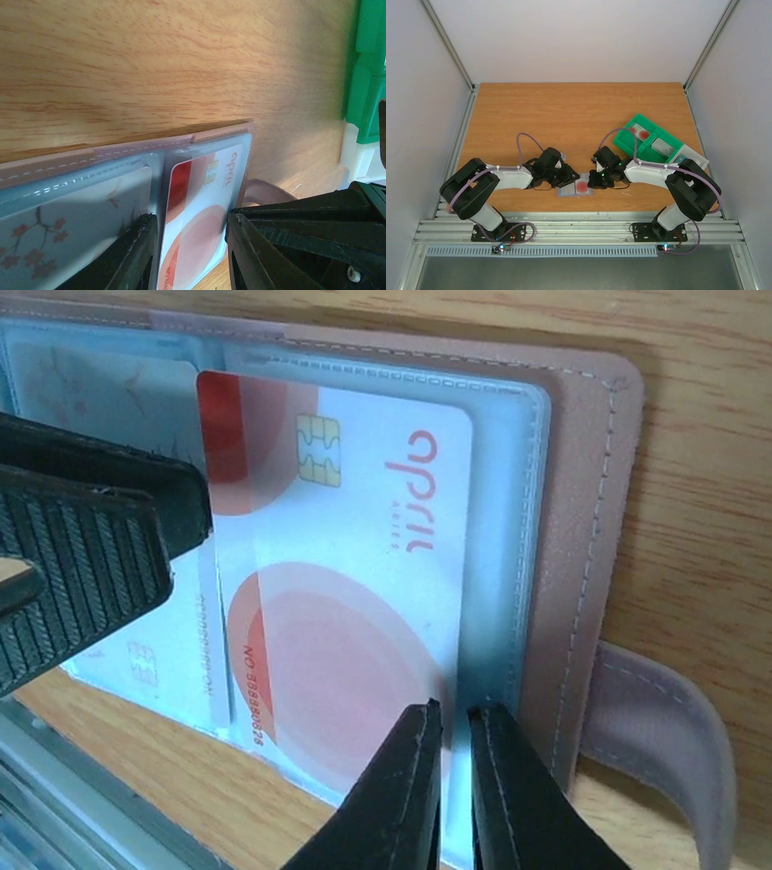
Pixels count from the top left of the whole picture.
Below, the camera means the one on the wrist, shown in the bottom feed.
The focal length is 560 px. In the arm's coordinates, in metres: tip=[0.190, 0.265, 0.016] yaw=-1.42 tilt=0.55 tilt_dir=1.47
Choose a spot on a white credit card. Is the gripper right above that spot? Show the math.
White credit card: at (356, 552)
Spot straight below the gripper: (458, 731)
Error right in the image: about -0.019 m
Error up in the image: about 0.030 m
Image right, in the arm's axes = (cos(yaw), sin(yaw)) = (cos(-1.42), sin(-1.42)) = (0.150, -0.989)
Image up, in the arm's axes = (-sin(yaw), cos(yaw)) = (0.989, 0.150)
Move = error right * image right + error up * image up = -0.019 * (0.150, -0.989) + 0.030 * (0.989, 0.150) = (0.027, 0.023) m
Goal = tip + move = (0.190, 0.265) + (0.027, 0.023) = (0.217, 0.288) m
Length of the move = sqrt(0.027^2 + 0.023^2) = 0.035 m
Lined up (within 0.02 m)? 0.035 >= 0.02, so no
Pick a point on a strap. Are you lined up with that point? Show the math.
Strap: at (659, 731)
Spot straight below the gripper: (458, 731)
Error right in the image: about 0.032 m
Error up in the image: about 0.008 m
Image right, in the arm's axes = (cos(yaw), sin(yaw)) = (cos(-1.42), sin(-1.42)) = (0.150, -0.989)
Image up, in the arm's axes = (-sin(yaw), cos(yaw)) = (0.989, 0.150)
Move = error right * image right + error up * image up = 0.032 * (0.150, -0.989) + 0.008 * (0.989, 0.150) = (0.013, -0.030) m
Goal = tip + move = (0.190, 0.265) + (0.013, -0.030) = (0.203, 0.235) m
Length of the move = sqrt(0.013^2 + (-0.030)^2) = 0.033 m
Lined up (within 0.02 m)? 0.033 >= 0.02, so no
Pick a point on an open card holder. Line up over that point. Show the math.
Open card holder: at (582, 482)
Spot straight below the gripper: (458, 731)
Error right in the image: about 0.017 m
Error up in the image: about 0.044 m
Image right, in the arm's axes = (cos(yaw), sin(yaw)) = (cos(-1.42), sin(-1.42)) = (0.150, -0.989)
Image up, in the arm's axes = (-sin(yaw), cos(yaw)) = (0.989, 0.150)
Move = error right * image right + error up * image up = 0.017 * (0.150, -0.989) + 0.044 * (0.989, 0.150) = (0.046, -0.010) m
Goal = tip + move = (0.190, 0.265) + (0.046, -0.010) = (0.236, 0.255) m
Length of the move = sqrt(0.046^2 + (-0.010)^2) = 0.047 m
Lined up before moving (within 0.02 m)? 0.047 >= 0.02, so no
